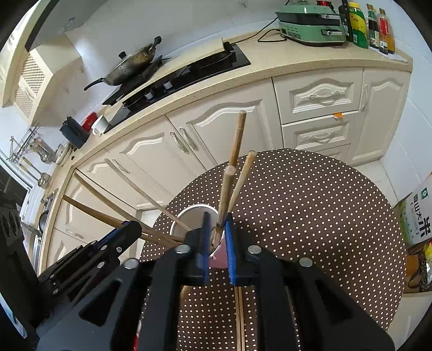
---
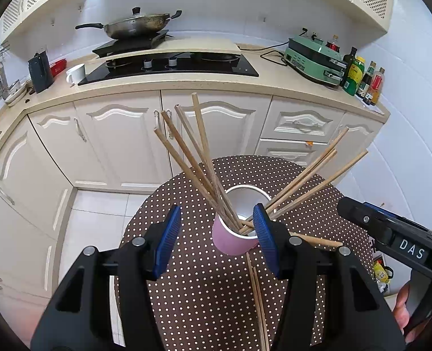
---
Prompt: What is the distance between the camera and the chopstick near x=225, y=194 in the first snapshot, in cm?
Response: I'd estimate 11.3 centimetres.

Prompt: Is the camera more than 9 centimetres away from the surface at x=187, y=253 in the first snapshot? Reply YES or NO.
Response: NO

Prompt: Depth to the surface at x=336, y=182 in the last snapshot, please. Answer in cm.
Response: Roughly 113.1 centimetres.

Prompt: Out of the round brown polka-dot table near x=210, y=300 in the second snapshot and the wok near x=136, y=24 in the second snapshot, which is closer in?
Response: The closer one is the round brown polka-dot table.

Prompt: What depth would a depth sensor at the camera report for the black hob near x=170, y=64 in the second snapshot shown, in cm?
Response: The camera is 53.6 centimetres from the black hob near x=170, y=64 in the second snapshot shown.

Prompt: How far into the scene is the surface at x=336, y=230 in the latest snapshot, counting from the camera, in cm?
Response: Maybe 31.6 centimetres.

